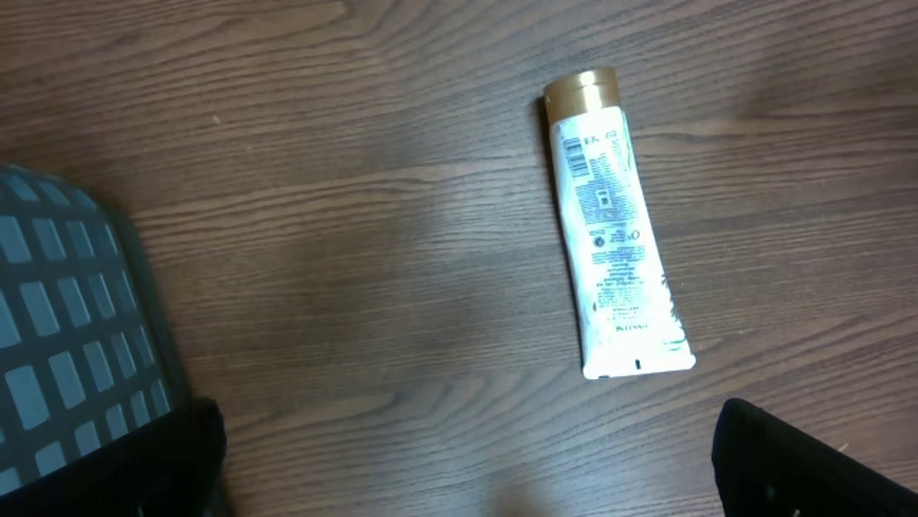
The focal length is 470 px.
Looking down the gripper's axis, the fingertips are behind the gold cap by 23.9 centimeters.
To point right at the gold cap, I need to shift 7.6 centimeters right and 3.8 centimeters up.
